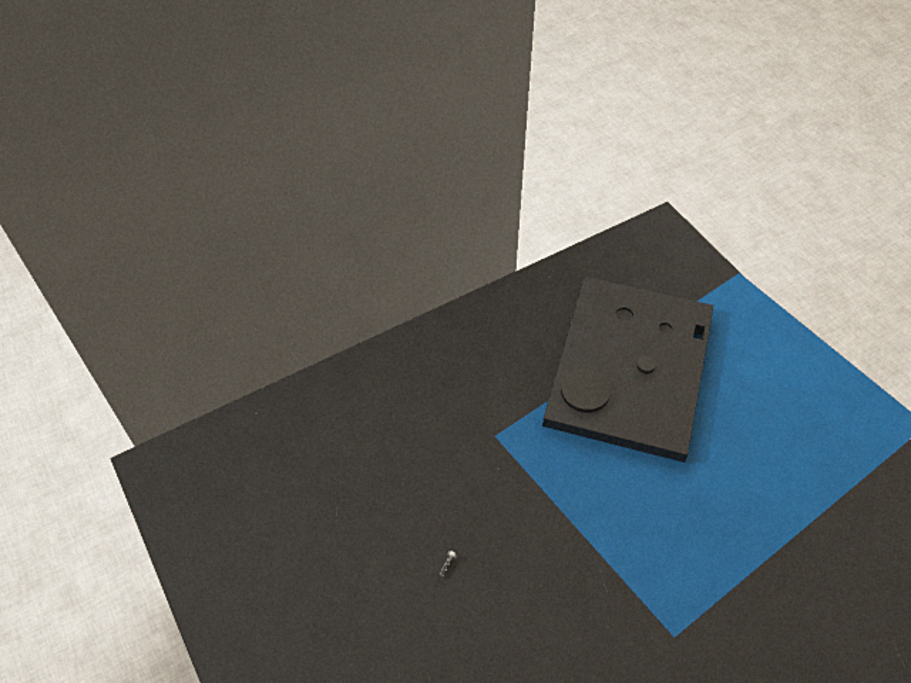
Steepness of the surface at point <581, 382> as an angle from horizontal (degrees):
0
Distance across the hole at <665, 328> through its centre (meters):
0.015
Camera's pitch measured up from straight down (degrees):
36
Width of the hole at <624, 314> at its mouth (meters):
0.019
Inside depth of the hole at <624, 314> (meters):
0.004
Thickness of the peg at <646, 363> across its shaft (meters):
0.019
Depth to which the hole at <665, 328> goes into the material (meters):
0.004
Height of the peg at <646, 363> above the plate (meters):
0.006
